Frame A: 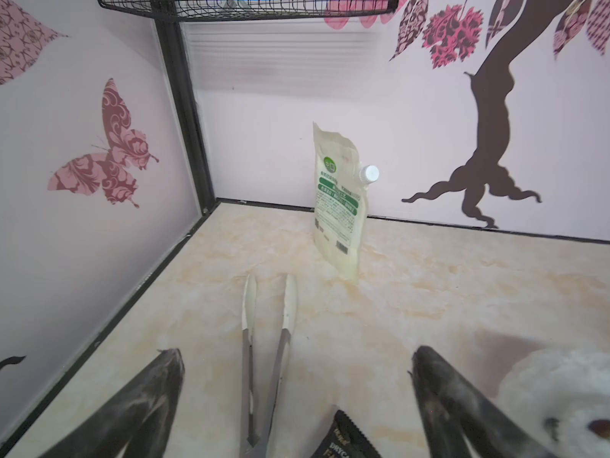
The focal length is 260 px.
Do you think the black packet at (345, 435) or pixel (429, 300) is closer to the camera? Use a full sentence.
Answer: Weighing the black packet at (345, 435) against pixel (429, 300) for camera distance, the nearer is the black packet at (345, 435).
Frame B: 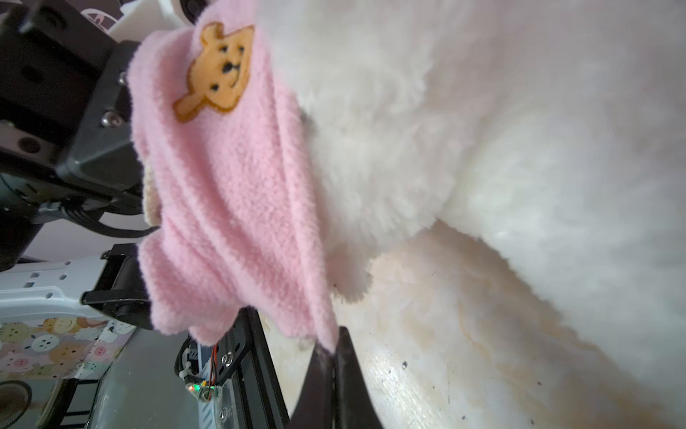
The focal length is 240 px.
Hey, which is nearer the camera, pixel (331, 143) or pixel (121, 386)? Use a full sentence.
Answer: Weighing pixel (331, 143) against pixel (121, 386) for camera distance, the nearer is pixel (331, 143).
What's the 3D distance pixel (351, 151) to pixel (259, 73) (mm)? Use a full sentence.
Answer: The real-world distance between pixel (351, 151) and pixel (259, 73) is approximately 35mm.
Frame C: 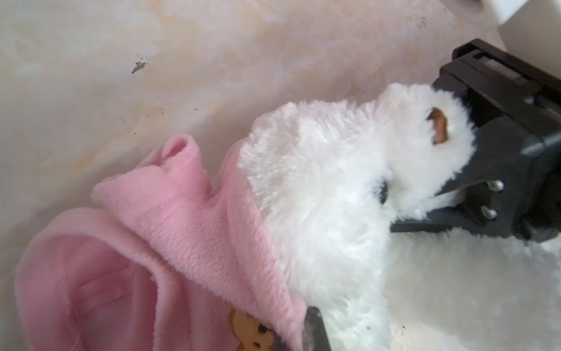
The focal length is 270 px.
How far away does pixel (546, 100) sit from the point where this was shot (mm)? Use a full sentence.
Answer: Along the camera's viewing axis, pixel (546, 100) is 105mm out.
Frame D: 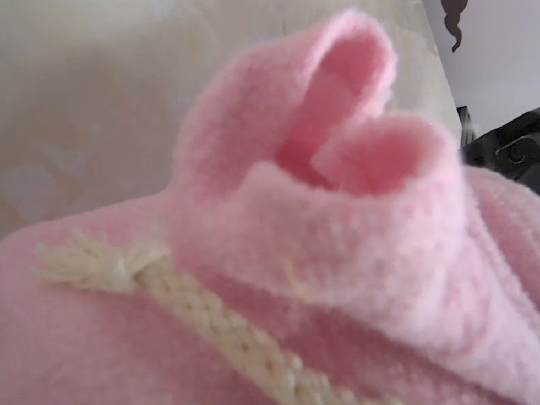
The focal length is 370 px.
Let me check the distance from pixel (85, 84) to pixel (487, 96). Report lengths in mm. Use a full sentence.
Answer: As the crow flies, pixel (85, 84) to pixel (487, 96) is 693mm.
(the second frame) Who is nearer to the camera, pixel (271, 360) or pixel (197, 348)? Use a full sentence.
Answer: Of pixel (197, 348) and pixel (271, 360), the one nearer the lens is pixel (271, 360).
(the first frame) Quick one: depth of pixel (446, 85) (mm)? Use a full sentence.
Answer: The depth of pixel (446, 85) is 446mm.
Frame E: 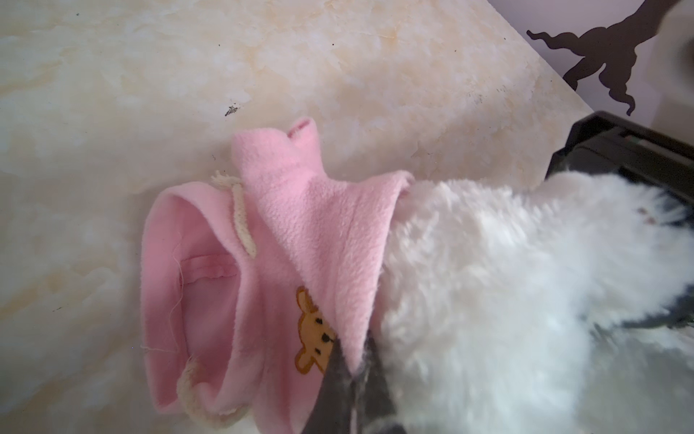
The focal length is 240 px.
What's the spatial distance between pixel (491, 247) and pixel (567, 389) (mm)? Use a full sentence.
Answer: The straight-line distance between pixel (491, 247) and pixel (567, 389) is 41mm.
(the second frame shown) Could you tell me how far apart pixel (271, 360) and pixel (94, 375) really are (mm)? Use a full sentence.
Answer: The estimated distance from pixel (94, 375) to pixel (271, 360) is 686mm.
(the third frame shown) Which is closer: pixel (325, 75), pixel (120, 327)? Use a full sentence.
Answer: Measured from the camera, the closer of pixel (325, 75) and pixel (120, 327) is pixel (120, 327).
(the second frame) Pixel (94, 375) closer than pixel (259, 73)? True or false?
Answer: false
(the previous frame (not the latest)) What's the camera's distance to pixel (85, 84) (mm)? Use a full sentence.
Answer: In camera coordinates, pixel (85, 84) has a depth of 124mm.
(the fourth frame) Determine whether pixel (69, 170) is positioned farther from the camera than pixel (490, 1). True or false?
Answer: false
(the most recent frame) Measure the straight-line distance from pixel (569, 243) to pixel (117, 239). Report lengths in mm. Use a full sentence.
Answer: A string stretched from pixel (569, 243) to pixel (117, 239) would measure 238mm.
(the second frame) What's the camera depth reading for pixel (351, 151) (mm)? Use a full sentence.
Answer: The range from the camera to pixel (351, 151) is 62mm.
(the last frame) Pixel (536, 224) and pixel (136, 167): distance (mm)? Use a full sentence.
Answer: The actual distance between pixel (536, 224) and pixel (136, 167) is close to 244mm.
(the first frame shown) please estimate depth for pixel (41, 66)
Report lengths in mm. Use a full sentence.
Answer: Pixel (41, 66) is at a depth of 278mm.
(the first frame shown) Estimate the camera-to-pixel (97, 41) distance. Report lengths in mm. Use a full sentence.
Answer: Relative to the camera, pixel (97, 41) sits at a depth of 335mm.
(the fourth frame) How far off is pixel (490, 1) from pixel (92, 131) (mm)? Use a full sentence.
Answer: The Euclidean distance from pixel (92, 131) to pixel (490, 1) measures 652mm.
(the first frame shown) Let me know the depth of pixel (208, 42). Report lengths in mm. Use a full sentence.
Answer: In camera coordinates, pixel (208, 42) has a depth of 465mm.
